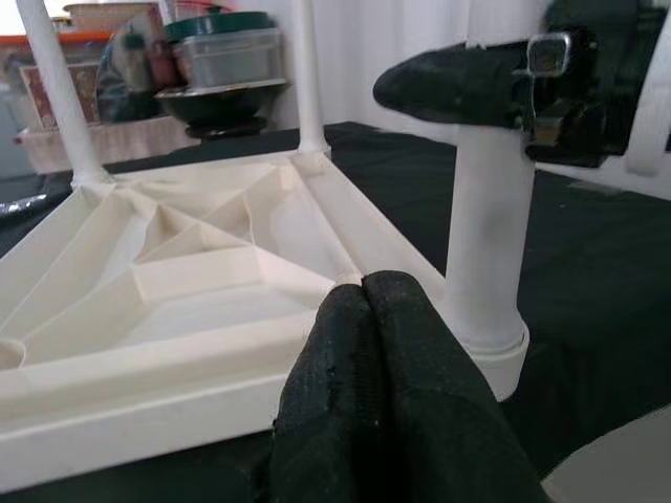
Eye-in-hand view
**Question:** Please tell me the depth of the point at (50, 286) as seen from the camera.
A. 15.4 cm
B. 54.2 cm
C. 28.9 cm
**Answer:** C

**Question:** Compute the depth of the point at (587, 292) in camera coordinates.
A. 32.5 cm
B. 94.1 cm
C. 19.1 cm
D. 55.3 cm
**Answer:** A

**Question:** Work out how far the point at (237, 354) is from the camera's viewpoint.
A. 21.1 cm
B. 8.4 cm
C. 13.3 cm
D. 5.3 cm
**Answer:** A

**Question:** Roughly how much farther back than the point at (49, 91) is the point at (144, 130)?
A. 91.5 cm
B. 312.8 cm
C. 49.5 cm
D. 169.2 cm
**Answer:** A

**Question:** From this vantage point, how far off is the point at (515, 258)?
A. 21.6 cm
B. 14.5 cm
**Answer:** A

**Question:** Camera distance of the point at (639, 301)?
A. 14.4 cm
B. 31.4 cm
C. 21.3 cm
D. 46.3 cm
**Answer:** B

